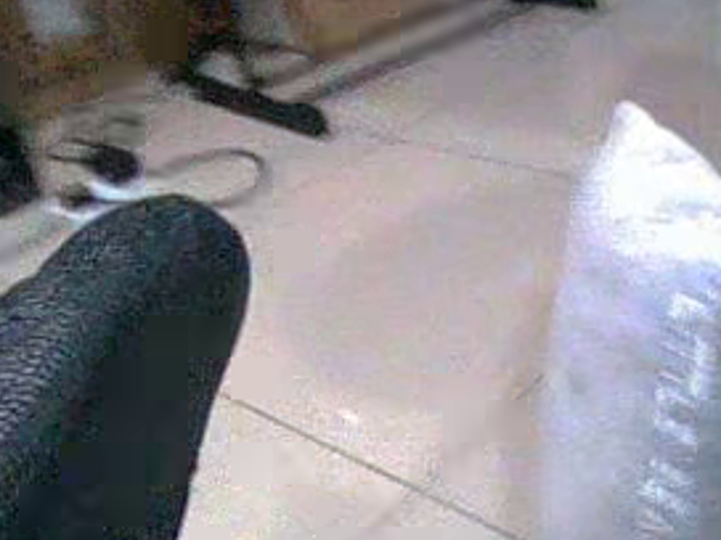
The estimated depth of point 671,308 from the camera is 52.8cm.
For point 544,485 versus point 425,538, the deeper object is point 425,538.
Along the camera's viewing axis, point 640,268 is 55.3cm out.
